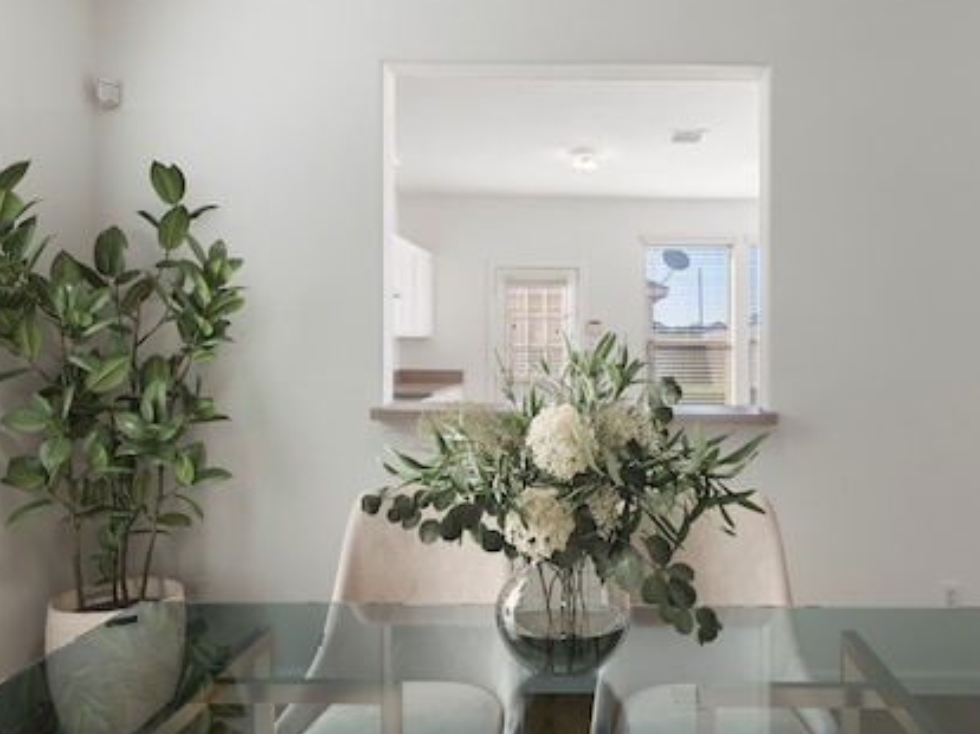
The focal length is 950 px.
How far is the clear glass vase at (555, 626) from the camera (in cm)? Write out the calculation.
Endpoints: (495, 617), (631, 617)
Physical size ≈ 22.7 cm
Size in pixels = 631 − 495 = 136 px
Distance = focal length × physical size ÷ size in pixels = 950 × 22.7 ÷ 136 = 158.6 cm
